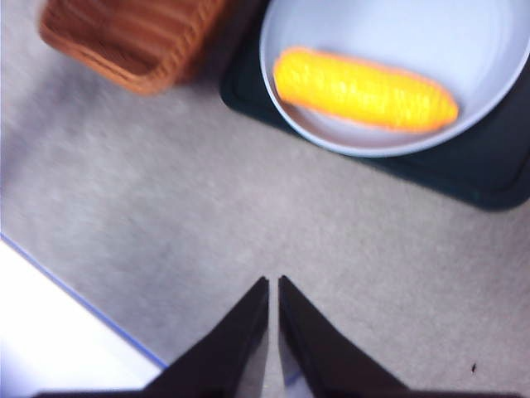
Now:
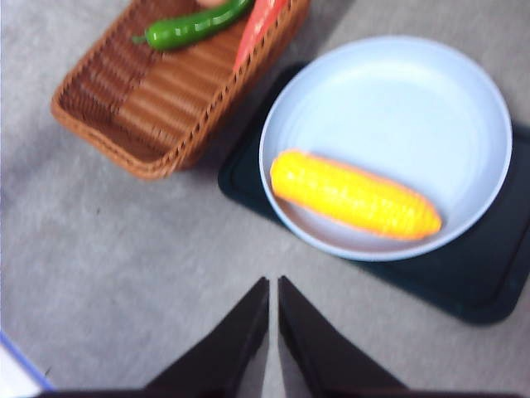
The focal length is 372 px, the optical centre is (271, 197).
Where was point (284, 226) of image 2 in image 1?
[292, 131]
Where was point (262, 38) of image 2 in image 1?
out of view
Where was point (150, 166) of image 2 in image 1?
[145, 78]
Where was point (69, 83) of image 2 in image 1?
[55, 2]
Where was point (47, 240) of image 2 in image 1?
[58, 169]
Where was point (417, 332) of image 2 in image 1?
[432, 222]
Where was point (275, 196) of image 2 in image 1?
[280, 99]
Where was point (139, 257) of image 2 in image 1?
[150, 176]
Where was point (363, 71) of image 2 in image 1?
out of view
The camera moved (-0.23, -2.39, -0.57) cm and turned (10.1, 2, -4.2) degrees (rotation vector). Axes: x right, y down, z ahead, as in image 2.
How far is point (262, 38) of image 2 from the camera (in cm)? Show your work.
Same point in image 1: out of view, so can't triangulate
Depth by eye ≈ 33.5 cm
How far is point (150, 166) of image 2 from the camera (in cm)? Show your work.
Same point in image 1: (145, 78)
Lens distortion: small
With the camera's turn undone = (145, 78) rotated by (-10.1, -2, 4.2) degrees = (142, 137)
Disparity in y = 137 - 166 = -29 px
Pixels from centre = 137 - 197 = -60 px
Depth = (focal length × move down - pixels from centre × move ahead) / disparity = (372 × (-2.39) - (-60) × (-0.57)) / (-29) = (-889.08 - 34.2) / (-29) = -923.28 / (-29) = 31.8 cm
